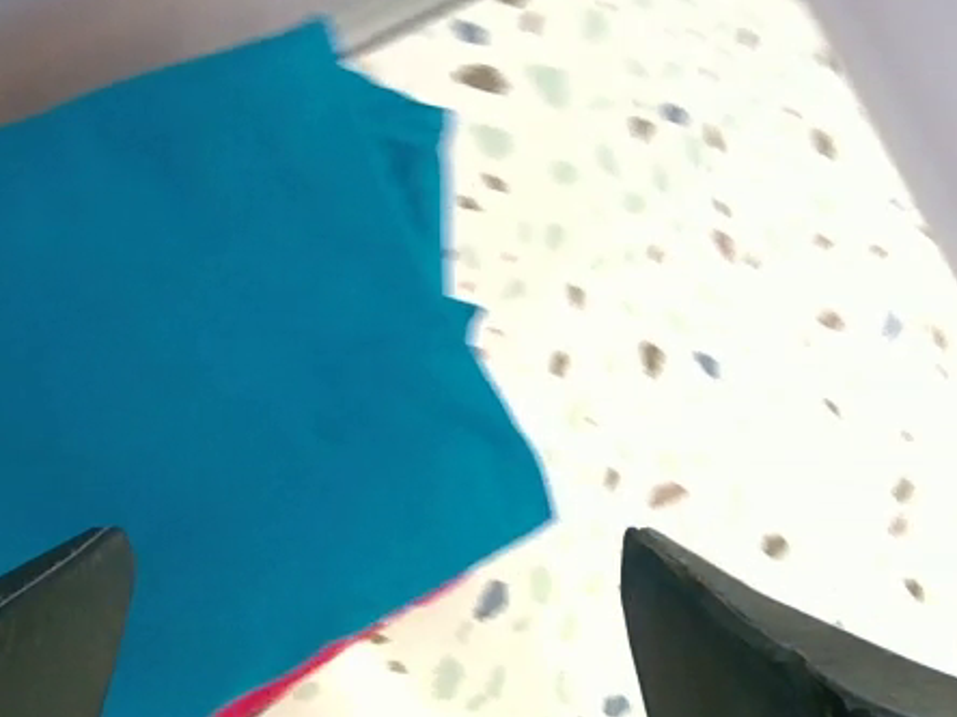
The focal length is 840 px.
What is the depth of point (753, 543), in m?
0.468
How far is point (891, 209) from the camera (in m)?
0.543
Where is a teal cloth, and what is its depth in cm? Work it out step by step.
Position in the image: (149, 311)
Edges: (6, 127), (219, 705)
Size in pixels = √((219 - 6)² + (705 - 127)²) = 616 px
Real size ≈ 19.6 cm
Distance = focal length · real size / size in pixels = 840 · 19.6 / 616 = 26.7 cm
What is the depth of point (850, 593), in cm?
49.2
